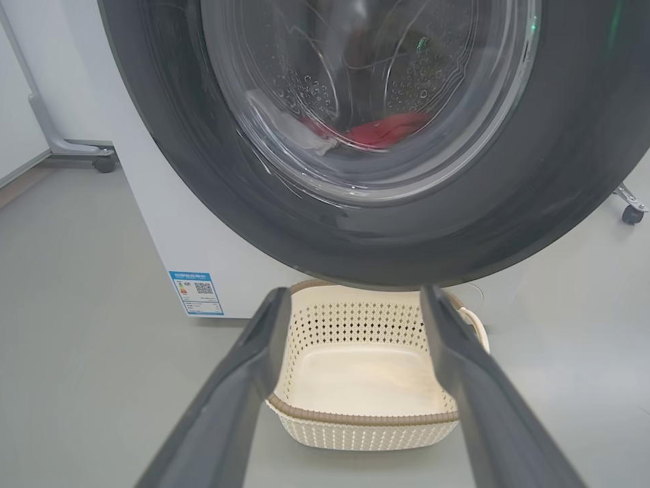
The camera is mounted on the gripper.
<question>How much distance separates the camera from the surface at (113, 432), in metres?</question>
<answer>approx. 0.429 metres</answer>
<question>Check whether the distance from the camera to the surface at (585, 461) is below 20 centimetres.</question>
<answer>nope</answer>
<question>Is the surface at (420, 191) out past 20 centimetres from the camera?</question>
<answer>yep</answer>
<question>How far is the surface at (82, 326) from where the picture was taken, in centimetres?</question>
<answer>approx. 55.6 centimetres</answer>
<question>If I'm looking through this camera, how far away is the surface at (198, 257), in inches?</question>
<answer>approx. 20.6 inches</answer>
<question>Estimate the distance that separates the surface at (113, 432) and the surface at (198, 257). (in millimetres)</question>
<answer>approx. 256 millimetres</answer>
